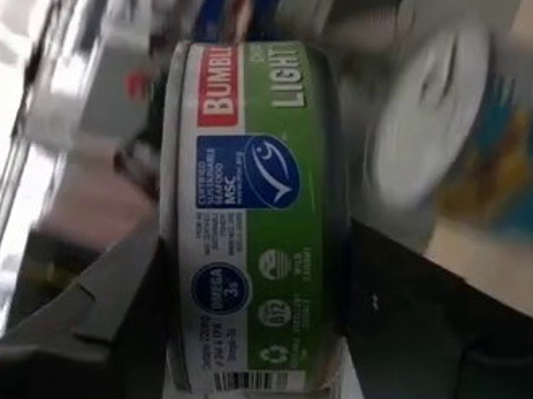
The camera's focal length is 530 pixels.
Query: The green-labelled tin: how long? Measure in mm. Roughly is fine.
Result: 69 mm
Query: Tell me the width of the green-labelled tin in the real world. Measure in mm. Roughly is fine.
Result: 31 mm
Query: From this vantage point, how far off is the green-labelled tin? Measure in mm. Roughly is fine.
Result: 89 mm
